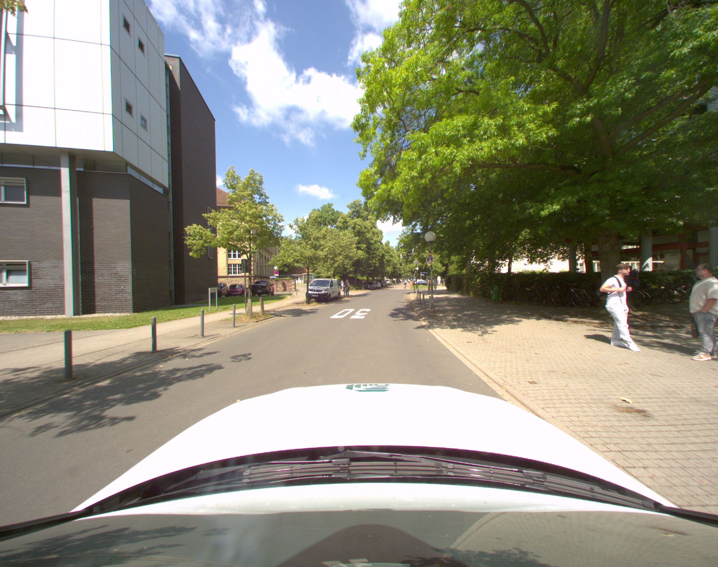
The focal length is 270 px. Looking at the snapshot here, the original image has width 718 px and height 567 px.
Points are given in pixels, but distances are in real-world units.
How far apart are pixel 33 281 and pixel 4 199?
4.00 meters

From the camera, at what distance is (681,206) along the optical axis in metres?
8.10

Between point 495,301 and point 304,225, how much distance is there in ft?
44.6

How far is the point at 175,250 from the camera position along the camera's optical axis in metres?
19.3

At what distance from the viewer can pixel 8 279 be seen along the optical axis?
12.7 metres

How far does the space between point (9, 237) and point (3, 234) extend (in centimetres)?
23

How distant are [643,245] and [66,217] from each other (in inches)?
1470

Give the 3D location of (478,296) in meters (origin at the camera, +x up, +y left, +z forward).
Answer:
(-1.11, -8.57, 20.07)

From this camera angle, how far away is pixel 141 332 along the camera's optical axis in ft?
27.6

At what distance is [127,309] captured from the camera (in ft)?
44.5

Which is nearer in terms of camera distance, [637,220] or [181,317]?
[637,220]

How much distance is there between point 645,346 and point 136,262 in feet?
64.8

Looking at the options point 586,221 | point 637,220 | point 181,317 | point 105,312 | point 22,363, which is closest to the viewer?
point 22,363

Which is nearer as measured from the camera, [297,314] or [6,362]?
[6,362]

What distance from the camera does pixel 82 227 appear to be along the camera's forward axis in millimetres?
13079

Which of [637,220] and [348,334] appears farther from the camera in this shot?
[637,220]

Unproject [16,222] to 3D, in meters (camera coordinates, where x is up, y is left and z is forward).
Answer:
(2.73, 16.22, 12.54)

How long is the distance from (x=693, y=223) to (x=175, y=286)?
1047 inches

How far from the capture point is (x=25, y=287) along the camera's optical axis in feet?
41.6

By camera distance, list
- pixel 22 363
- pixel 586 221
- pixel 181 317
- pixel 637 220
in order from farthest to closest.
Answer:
pixel 181 317 > pixel 637 220 > pixel 586 221 > pixel 22 363

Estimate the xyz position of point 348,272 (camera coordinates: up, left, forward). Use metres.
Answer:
(1.59, 2.64, 45.04)

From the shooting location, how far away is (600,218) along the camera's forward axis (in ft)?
26.5

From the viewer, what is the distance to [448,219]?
34.9 ft
